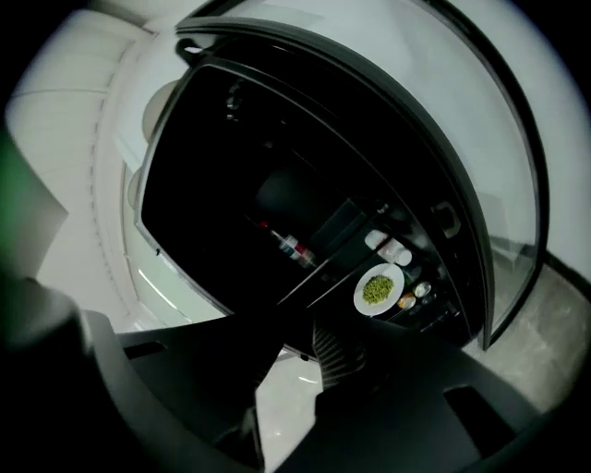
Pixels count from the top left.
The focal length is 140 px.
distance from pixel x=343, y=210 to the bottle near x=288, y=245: 20.6 cm
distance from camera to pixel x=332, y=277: 49.2 cm
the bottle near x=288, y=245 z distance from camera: 44.4 cm
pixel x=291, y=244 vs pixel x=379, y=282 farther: Pixel x=291, y=244
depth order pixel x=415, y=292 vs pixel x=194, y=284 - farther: Pixel x=415, y=292
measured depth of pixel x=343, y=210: 42.5 cm
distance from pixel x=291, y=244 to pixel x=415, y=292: 43.0 cm
